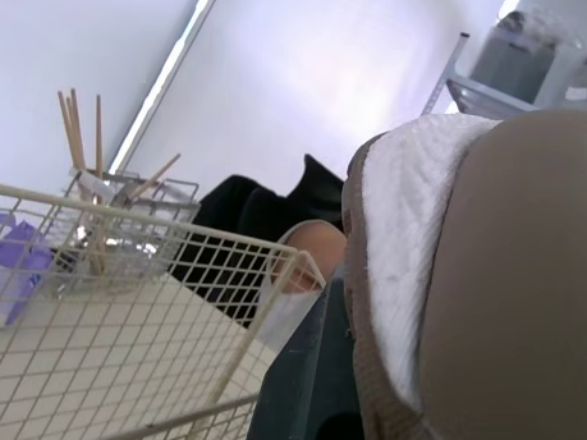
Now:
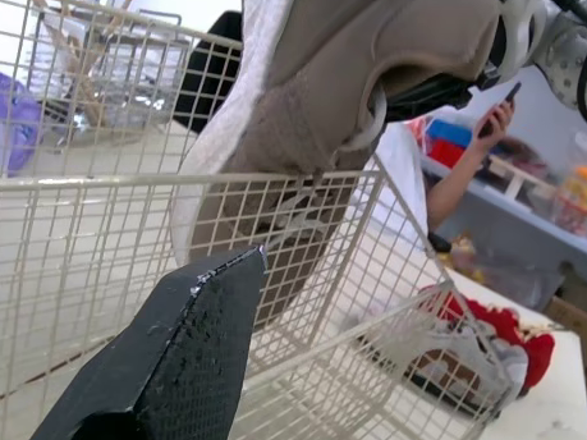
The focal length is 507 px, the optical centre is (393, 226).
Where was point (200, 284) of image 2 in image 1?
on the gripper
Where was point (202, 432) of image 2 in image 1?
on the gripper
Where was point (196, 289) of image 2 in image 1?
on the gripper
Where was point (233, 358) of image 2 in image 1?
on the gripper
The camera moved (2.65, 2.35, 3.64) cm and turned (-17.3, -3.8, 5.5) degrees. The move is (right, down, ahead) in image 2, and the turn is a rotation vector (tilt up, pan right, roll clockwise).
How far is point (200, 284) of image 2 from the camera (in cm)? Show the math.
In image 1: it moves with the camera, so can't triangulate
Depth by eye ≈ 7.2 cm
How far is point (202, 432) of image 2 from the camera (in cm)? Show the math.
In image 1: it moves with the camera, so can't triangulate
Depth by eye ≈ 7.0 cm
